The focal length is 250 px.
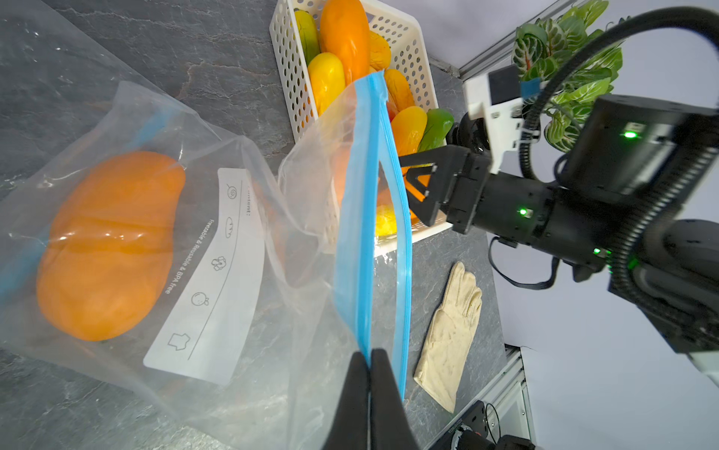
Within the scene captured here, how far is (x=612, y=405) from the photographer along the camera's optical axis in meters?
0.554

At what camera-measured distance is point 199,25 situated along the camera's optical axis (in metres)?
0.307

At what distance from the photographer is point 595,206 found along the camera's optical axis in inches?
7.28

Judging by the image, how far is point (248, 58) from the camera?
1.110ft

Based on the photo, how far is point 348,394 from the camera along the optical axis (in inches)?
2.87

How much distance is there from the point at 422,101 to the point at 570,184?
0.333m

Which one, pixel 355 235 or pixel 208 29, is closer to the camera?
pixel 355 235

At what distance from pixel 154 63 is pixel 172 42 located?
34 mm

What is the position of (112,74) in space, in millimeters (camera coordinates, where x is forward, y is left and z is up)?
(252, 251, 138)

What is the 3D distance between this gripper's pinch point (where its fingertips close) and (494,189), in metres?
0.178

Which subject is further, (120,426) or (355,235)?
(120,426)

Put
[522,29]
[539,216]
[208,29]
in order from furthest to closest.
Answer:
[522,29] > [208,29] > [539,216]

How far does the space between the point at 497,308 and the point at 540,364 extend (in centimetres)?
17.9

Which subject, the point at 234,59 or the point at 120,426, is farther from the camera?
the point at 234,59

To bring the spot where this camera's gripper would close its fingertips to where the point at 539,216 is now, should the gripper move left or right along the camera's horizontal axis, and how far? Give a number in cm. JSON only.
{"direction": "right", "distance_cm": 13.9}

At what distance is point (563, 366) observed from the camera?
61.5cm

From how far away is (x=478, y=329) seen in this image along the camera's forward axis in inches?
22.95

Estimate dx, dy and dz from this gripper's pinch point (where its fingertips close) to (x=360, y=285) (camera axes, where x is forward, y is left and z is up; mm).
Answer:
(1, 1, 28)

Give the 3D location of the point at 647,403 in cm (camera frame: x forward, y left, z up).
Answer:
(51.2, -57.9, -34.6)

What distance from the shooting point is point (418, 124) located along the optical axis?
385 millimetres

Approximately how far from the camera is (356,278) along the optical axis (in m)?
0.097

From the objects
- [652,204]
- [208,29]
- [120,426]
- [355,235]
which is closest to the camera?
[355,235]

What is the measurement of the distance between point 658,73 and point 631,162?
53.7 cm

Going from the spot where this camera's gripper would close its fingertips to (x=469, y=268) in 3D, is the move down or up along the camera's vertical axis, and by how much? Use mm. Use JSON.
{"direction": "down", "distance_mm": 50}

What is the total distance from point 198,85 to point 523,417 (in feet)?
3.106

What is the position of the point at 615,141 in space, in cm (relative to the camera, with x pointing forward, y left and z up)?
(15.4, -15.5, 4.6)

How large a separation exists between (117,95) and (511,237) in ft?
1.303
